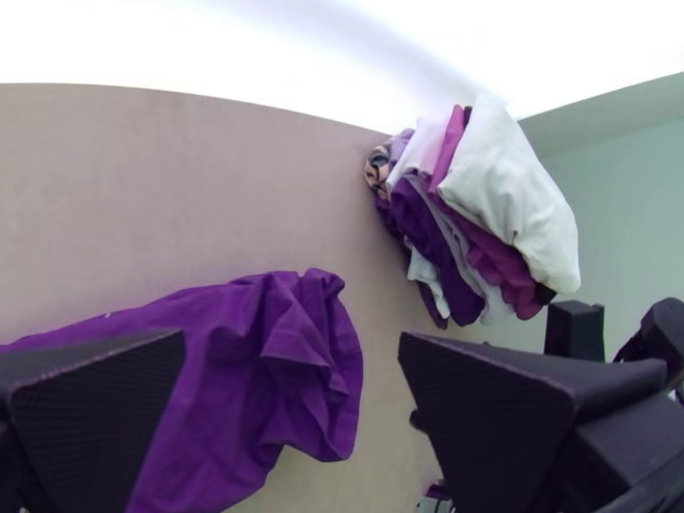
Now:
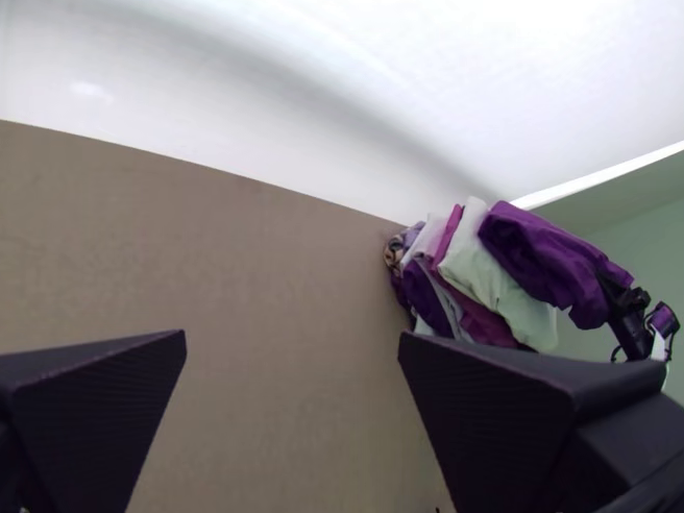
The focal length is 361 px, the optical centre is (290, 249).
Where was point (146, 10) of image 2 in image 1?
out of view
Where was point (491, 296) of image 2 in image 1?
[506, 228]
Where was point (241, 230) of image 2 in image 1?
[156, 161]
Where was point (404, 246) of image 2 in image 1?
[389, 160]
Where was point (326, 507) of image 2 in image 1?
[311, 500]
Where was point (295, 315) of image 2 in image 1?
[245, 268]
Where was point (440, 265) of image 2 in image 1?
[440, 186]
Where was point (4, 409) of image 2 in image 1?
on the gripper
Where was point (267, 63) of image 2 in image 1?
out of view
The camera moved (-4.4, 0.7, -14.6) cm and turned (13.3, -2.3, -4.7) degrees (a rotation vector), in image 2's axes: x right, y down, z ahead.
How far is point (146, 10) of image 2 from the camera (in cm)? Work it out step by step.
Same point in image 1: out of view, so can't triangulate
Estimated depth ≈ 29.4 cm
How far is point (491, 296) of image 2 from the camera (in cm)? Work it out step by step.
Same point in image 1: (506, 228)
Lens distortion: too large to triangulate
Estimated depth ≈ 52.4 cm
